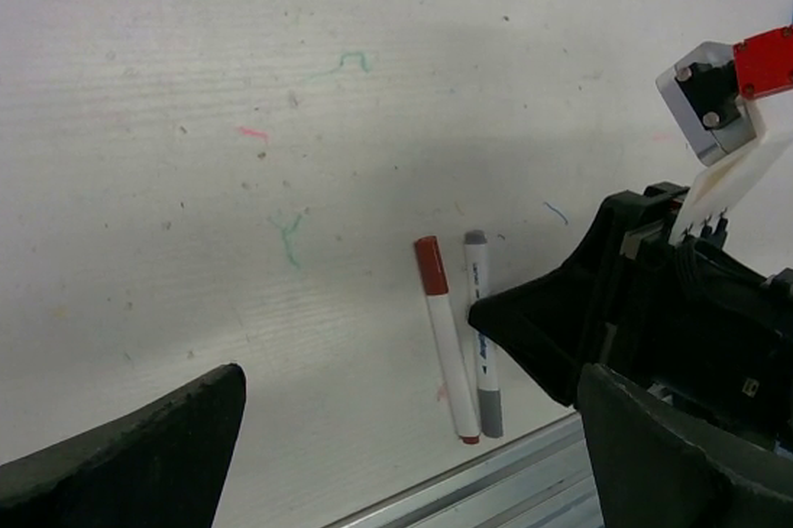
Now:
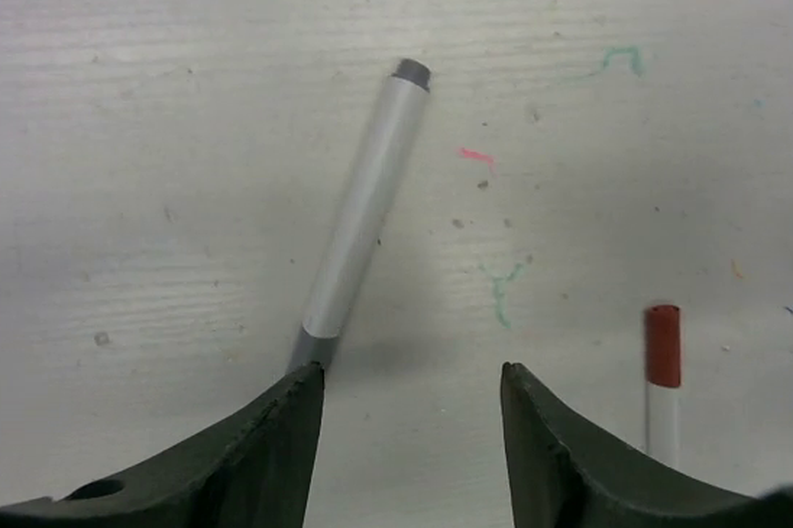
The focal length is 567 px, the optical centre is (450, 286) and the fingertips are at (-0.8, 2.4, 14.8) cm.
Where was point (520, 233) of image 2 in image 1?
[296, 191]
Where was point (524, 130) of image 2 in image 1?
[288, 113]
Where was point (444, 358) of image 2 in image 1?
[250, 295]
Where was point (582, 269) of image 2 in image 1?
[349, 216]
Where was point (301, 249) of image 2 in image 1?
[115, 214]
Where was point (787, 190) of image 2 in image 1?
[483, 150]
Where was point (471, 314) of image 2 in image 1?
[266, 257]
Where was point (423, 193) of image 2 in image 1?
[214, 164]
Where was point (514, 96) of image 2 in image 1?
[277, 87]
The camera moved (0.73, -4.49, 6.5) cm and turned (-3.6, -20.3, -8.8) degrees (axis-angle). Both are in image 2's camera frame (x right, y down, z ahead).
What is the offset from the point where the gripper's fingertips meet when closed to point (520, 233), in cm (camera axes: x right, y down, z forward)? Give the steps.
Match in image 1: (296, 191)
Lens distortion: small
Without the rotation = (296, 191) rotated by (3.6, 20.3, 8.8) degrees = (518, 150)
Parallax in y = 150 - 233 = -83 px
Pixels from centre = 150 - 286 = -136 px
Depth = (focal length * move down - pixels from centre * move ahead) / parallax = (567 * (-4.49) - (-136) * 6.5) / (-83) = (-2545.83 - (-884)) / (-83) = -1661.83 / (-83) = 20.0 cm
Right of the camera = (x - centre x) * depth / focal length = (520 - 450) * 20.0 / 567 = 2.5 cm
Down from the camera = (y - centre y) * depth / focal length = (233 - 286) * 20.0 / 567 = -1.9 cm
From the fingertips = (right, down, depth) - fingertips = (2.5, -1.9, 20.0) - (-0.8, 2.4, 14.8) = (3.3, -4.3, 5.2) cm
Would closing now pinch that exact spot? no
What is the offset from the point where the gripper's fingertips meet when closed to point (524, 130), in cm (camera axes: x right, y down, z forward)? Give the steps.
Match in image 1: (288, 113)
Lens distortion: small
Without the rotation = (288, 113) rotated by (3.6, 20.3, 8.8) degrees = (522, 71)
Parallax in y = 71 - 130 = -59 px
Pixels from centre = 71 - 286 = -215 px
Depth = (focal length * move down - pixels from centre * move ahead) / parallax = (567 * (-4.49) - (-215) * 6.5) / (-59) = (-2545.83 - (-1397.5)) / (-59) = -1148.33 / (-59) = 19.5 cm
Right of the camera = (x - centre x) * depth / focal length = (524 - 450) * 19.5 / 567 = 2.5 cm
Down from the camera = (y - centre y) * depth / focal length = (130 - 286) * 19.5 / 567 = -5.4 cm
From the fingertips = (right, down, depth) - fingertips = (2.5, -5.4, 19.5) - (-0.8, 2.4, 14.8) = (3.3, -7.8, 4.7) cm
Would closing now pinch that exact spot? no
